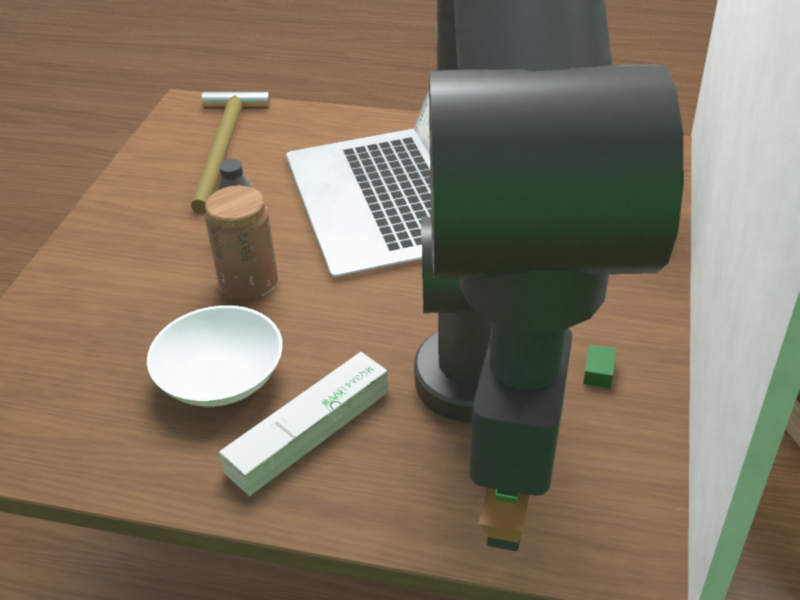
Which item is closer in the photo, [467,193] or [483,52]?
[467,193]

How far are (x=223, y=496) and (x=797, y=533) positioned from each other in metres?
1.225

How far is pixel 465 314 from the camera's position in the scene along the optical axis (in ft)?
3.270

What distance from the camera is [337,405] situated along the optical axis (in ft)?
3.437

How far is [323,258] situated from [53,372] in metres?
0.371

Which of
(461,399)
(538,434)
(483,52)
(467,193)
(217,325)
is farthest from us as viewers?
(217,325)

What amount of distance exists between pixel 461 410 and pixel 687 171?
1.978ft

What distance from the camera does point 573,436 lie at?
3.449 ft

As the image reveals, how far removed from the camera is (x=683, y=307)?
120.2cm

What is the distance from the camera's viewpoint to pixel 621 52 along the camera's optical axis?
10.487 feet

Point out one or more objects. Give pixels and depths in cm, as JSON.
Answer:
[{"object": "bowl", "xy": [215, 355], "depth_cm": 115.8}, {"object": "hammer", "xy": [223, 136], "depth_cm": 149.3}]

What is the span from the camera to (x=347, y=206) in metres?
1.365

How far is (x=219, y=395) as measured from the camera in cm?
110.9

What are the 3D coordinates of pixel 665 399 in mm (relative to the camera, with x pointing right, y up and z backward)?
(302, -113, -1088)

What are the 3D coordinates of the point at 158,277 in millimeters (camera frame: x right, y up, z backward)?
(-322, 30, -1279)

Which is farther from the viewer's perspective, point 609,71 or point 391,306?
point 391,306

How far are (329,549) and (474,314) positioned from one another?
0.916ft

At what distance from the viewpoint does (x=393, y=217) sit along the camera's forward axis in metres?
1.340
